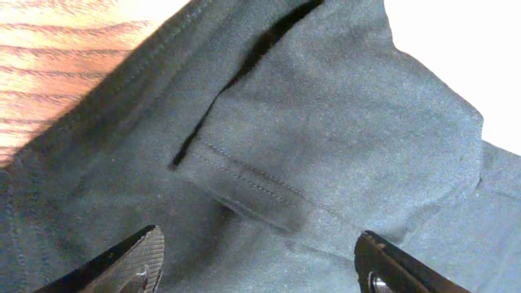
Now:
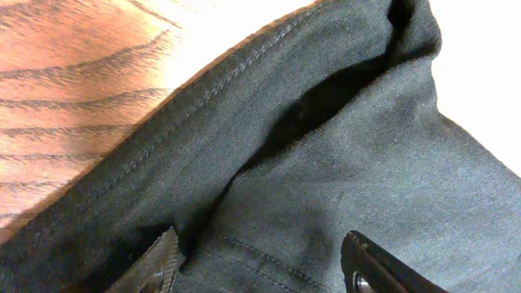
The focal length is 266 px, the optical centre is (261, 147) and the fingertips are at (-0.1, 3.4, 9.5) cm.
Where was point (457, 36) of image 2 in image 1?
out of view
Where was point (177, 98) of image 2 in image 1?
[165, 24]
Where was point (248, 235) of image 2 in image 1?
[231, 147]
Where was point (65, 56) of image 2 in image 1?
out of view
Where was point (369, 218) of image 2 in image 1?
[335, 136]
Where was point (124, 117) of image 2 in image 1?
[123, 43]
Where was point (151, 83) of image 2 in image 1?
[144, 15]
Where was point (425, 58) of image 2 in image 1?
out of view
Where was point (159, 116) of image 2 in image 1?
[151, 39]
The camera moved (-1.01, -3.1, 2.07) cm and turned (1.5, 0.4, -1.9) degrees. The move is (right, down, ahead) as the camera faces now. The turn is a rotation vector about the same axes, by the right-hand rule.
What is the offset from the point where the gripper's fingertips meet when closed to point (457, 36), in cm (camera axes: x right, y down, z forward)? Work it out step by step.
Same point in image 1: out of view, so can't triangulate
Estimated depth ≈ 12.5 cm
Right of the camera = (x - centre x) * depth / focal length = (457 - 261) * 12.5 / 266 = 9.2 cm
Down from the camera = (y - centre y) * depth / focal length = (36 - 147) * 12.5 / 266 = -5.2 cm
Offset = (right, down, depth) - fingertips = (9.2, -5.2, 12.5) - (-0.1, 3.4, 9.5) = (9.3, -8.6, 3.0) cm
Between the fingers? no
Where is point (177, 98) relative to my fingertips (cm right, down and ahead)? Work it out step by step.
Same point in image 1: (165, 24)
Lens distortion: small
Without the rotation = (165, 24) rotated by (-1.5, -0.4, 1.9) degrees = (168, 29)
Disparity in y = 29 - 98 = -69 px
Pixels from centre = 29 - 147 = -118 px
Depth = (focal length * move down - pixels from centre * move ahead) / disparity = (266 * (-3.1) - (-118) * 2.07) / (-69) = (-824.6 - (-244.26)) / (-69) = -580.34 / (-69) = 8.4 cm
Right of the camera = (x - centre x) * depth / focal length = (177 - 261) * 8.4 / 266 = -2.7 cm
Down from the camera = (y - centre y) * depth / focal length = (98 - 147) * 8.4 / 266 = -1.5 cm
Offset = (right, down, depth) - fingertips = (-2.7, -1.5, 8.4) - (-0.1, 3.4, 9.5) = (-2.6, -4.9, -1.1) cm
Between the fingers? no
